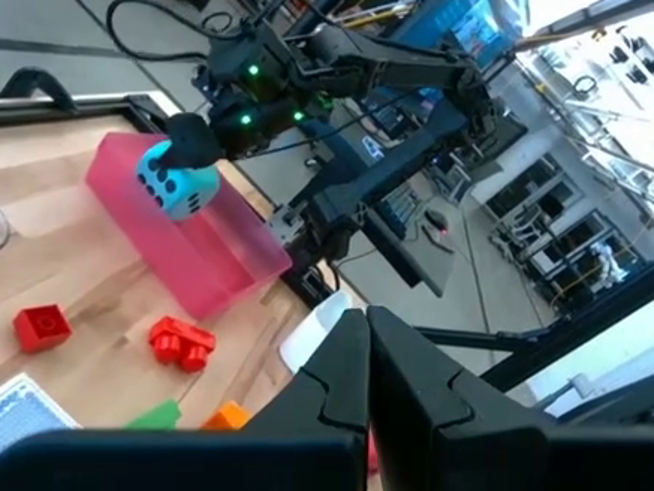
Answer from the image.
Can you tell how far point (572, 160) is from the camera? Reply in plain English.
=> Point (572, 160) lies at roughly 186.2 in from the camera.
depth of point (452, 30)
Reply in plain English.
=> The distance from the camera to point (452, 30) comes out to 43.3 in.
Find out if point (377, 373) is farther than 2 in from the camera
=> Yes
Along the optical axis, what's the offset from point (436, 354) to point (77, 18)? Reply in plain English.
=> The extra depth of point (77, 18) over point (436, 354) is 112.0 in.
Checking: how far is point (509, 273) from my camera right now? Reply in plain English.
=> Point (509, 273) is at a depth of 198.8 in.
